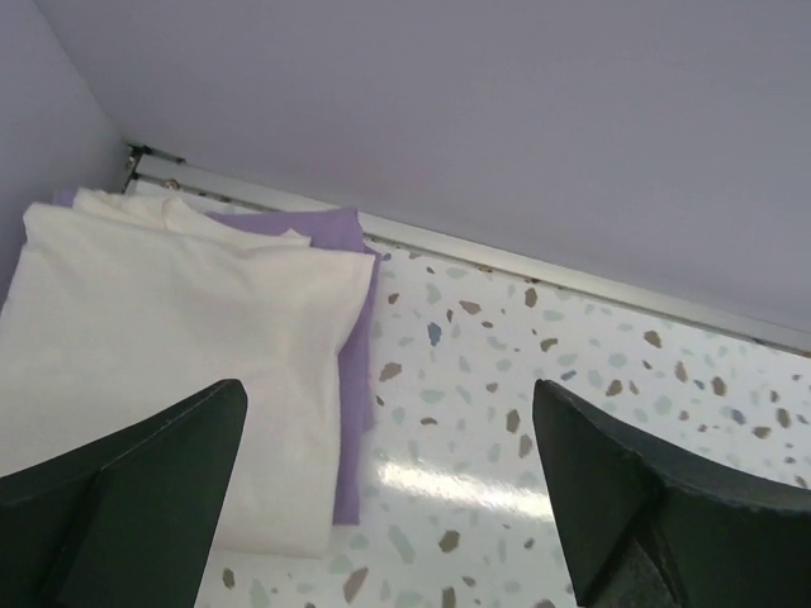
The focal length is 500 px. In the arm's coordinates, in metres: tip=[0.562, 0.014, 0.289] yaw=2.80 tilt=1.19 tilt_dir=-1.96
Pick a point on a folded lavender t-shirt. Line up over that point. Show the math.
Folded lavender t-shirt: at (354, 395)
Going straight down, the gripper lands at: (358, 446)
Gap right in the picture ≈ -0.004 m
Gap up in the picture ≈ 0.036 m
Picture right, in the arm's axes = (cos(yaw), sin(yaw)) = (cos(2.80), sin(2.80)) = (-0.942, 0.335)
Picture up, in the arm's axes = (-sin(yaw), cos(yaw)) = (-0.335, -0.942)
Move = gap right · picture right + gap up · picture up = -0.004 · (-0.942, 0.335) + 0.036 · (-0.335, -0.942) = (-0.008, -0.035) m
Goal = tip + move = (0.562, 0.014) + (-0.008, -0.035) = (0.554, -0.021) m
Length of the move = √((-0.008)² + (-0.035)²) = 0.036 m
Lined up before moving (within 0.02 m)? 0.036 ≥ 0.02, so no
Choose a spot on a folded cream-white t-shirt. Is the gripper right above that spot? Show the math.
Folded cream-white t-shirt: at (165, 329)
Going straight down, the gripper lands at: (358, 446)
Gap right in the picture ≈ -0.146 m
Gap up in the picture ≈ 0.081 m
Picture right, in the arm's axes = (cos(yaw), sin(yaw)) = (cos(2.80), sin(2.80)) = (-0.942, 0.335)
Picture up, in the arm's axes = (-sin(yaw), cos(yaw)) = (-0.335, -0.942)
Move = gap right · picture right + gap up · picture up = -0.146 · (-0.942, 0.335) + 0.081 · (-0.335, -0.942) = (0.110, -0.125) m
Goal = tip + move = (0.562, 0.014) + (0.110, -0.125) = (0.672, -0.111) m
Length of the move = √(0.110² + (-0.125)²) = 0.167 m
Lined up (within 0.02 m)? 0.167 ≥ 0.02, so no
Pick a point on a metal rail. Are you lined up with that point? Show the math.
Metal rail: at (570, 272)
Going straight down, the gripper lands at: (358, 446)
Gap right in the picture ≈ 0.208 m
Gap up in the picture ≈ 0.175 m
Picture right, in the arm's axes = (cos(yaw), sin(yaw)) = (cos(2.80), sin(2.80)) = (-0.942, 0.335)
Picture up, in the arm's axes = (-sin(yaw), cos(yaw)) = (-0.335, -0.942)
Move = gap right · picture right + gap up · picture up = 0.208 · (-0.942, 0.335) + 0.175 · (-0.335, -0.942) = (-0.255, -0.095) m
Goal = tip + move = (0.562, 0.014) + (-0.255, -0.095) = (0.307, -0.081) m
Length of the move = √((-0.255)² + (-0.095)²) = 0.272 m
Lined up (within 0.02 m)? 0.272 ≥ 0.02, so no
